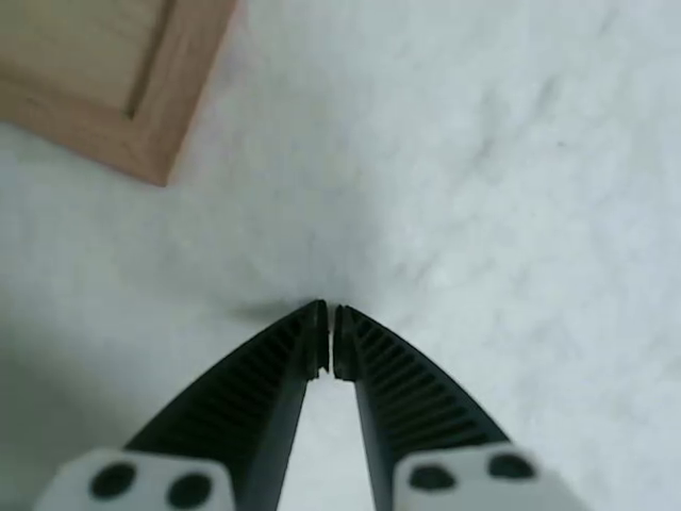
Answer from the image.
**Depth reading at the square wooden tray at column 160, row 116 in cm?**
10.0cm or so.

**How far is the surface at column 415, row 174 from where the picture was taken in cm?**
Approximately 11.1cm.

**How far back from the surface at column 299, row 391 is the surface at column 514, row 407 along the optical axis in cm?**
Approximately 2.5cm.

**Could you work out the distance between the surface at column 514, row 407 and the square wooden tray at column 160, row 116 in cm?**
I'd say 11.4cm.

